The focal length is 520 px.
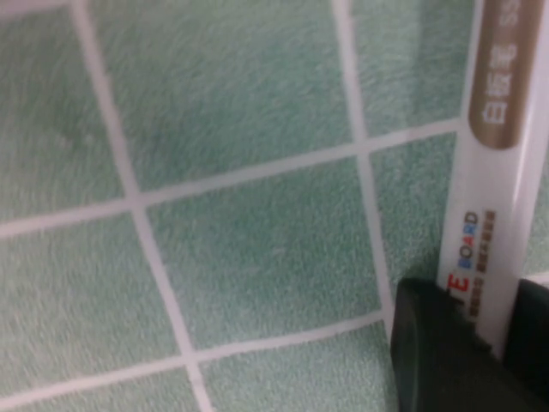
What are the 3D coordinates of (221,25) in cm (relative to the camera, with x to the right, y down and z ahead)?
(-0.8, -3.3, 9.1)

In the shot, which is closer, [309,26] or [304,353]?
[309,26]

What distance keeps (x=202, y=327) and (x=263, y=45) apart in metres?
0.06

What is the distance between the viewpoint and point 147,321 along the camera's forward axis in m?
0.11

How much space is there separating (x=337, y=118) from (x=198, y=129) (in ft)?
0.09

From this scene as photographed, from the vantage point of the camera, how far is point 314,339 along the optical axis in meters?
0.11

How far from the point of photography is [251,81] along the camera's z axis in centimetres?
9.4

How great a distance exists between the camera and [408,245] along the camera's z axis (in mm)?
106

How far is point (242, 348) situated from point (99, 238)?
3.8 cm

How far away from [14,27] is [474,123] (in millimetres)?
83

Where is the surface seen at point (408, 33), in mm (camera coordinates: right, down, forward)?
(25, -32, 93)

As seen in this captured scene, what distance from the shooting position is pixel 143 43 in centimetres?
9.1

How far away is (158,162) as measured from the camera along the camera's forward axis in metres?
0.10

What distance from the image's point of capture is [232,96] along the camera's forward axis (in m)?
0.10

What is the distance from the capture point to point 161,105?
94 mm

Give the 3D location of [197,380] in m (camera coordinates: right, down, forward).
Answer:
(-0.015, 0.036, 0.113)

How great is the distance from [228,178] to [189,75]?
0.02 m

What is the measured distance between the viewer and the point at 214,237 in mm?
102
